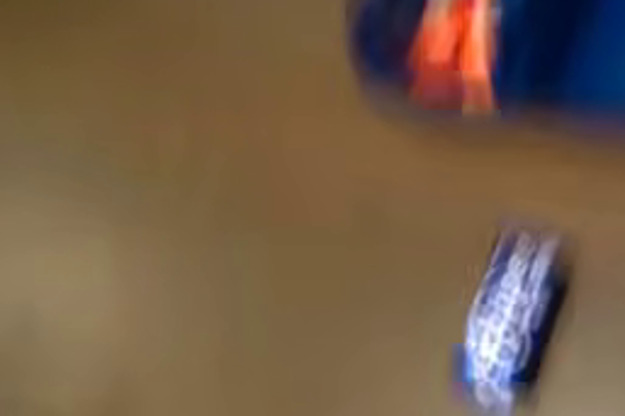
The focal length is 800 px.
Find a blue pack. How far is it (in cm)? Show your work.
Pixel: (516, 298)
Edge pixels: (470, 309), (549, 335)
Size in the image = √((549 - 470)² + (335 - 309)²) = 83 px
Actual size ≈ 4.1 cm
Distance = focal length × actual size / size in the image = 800 × 4.1 / 83 = 39.5 cm
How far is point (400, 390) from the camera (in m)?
0.428
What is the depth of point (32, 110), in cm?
73.6
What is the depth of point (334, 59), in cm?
57.9
